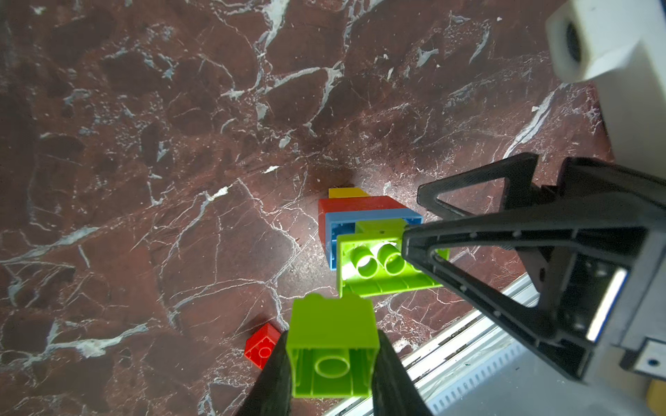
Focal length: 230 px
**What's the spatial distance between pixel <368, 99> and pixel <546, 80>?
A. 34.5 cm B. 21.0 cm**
B

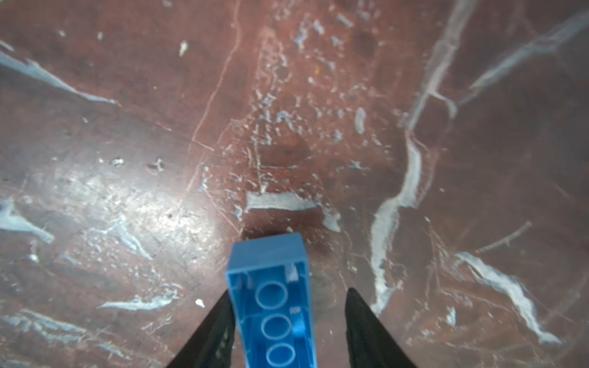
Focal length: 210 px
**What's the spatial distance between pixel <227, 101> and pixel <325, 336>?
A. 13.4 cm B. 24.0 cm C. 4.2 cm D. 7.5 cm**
A

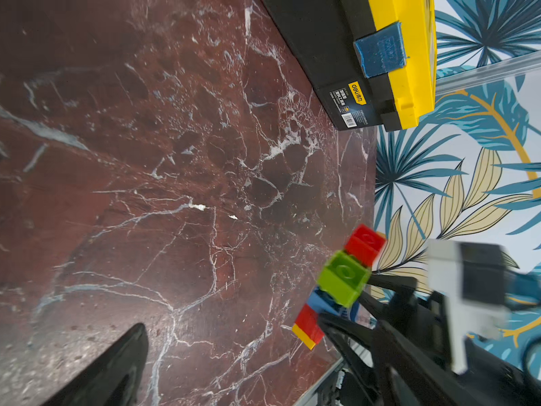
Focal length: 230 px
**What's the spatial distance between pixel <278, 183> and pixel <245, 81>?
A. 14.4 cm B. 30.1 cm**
A

